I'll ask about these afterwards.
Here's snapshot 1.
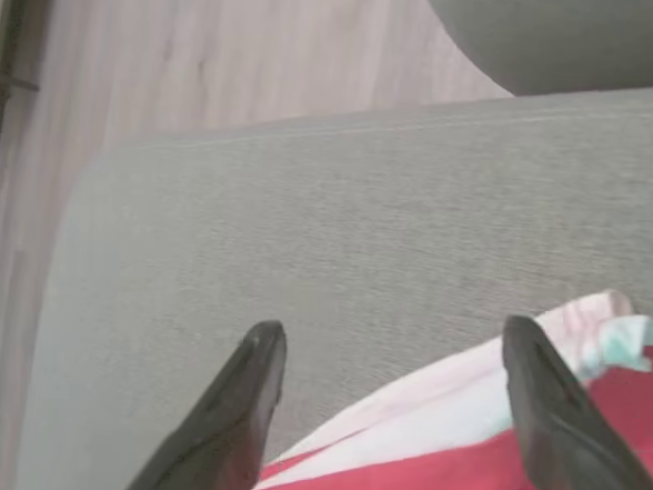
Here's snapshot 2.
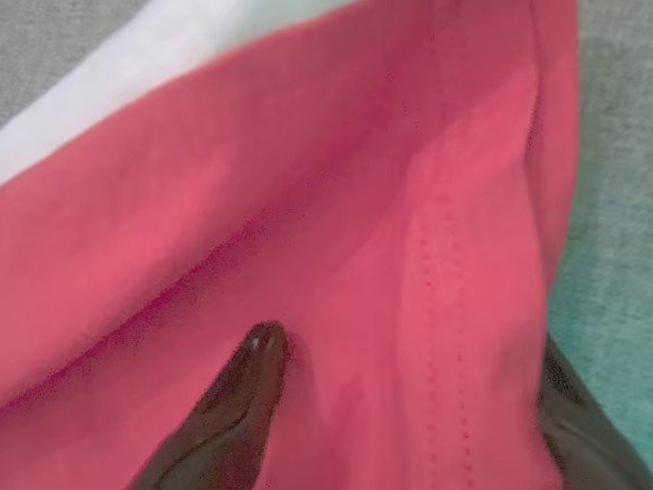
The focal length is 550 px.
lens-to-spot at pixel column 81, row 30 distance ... 141 mm
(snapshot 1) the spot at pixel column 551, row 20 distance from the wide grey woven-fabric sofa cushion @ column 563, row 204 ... 168 mm
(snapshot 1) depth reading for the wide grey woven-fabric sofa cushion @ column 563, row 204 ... 192 mm
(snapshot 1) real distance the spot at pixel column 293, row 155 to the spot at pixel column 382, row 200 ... 84 mm
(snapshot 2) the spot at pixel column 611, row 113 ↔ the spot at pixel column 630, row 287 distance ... 29 mm
